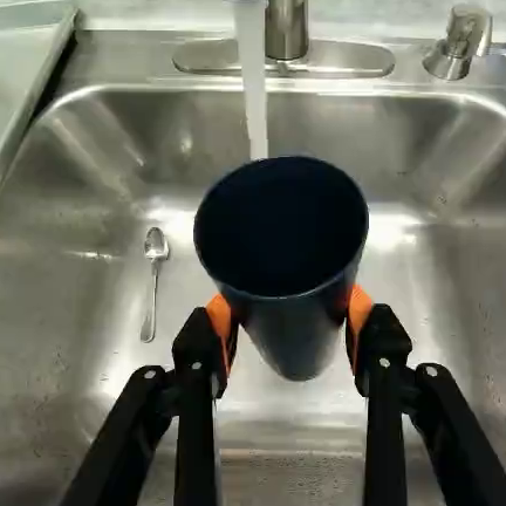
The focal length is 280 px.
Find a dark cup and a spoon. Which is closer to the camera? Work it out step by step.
Dark cup: at (281, 227), depth ≈ 14.8 cm
Spoon: at (156, 245), depth ≈ 44.4 cm
Depths: 14.8 < 44.4
Answer: dark cup
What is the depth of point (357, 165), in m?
0.415
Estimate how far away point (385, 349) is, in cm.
12.6
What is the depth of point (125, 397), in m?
0.111
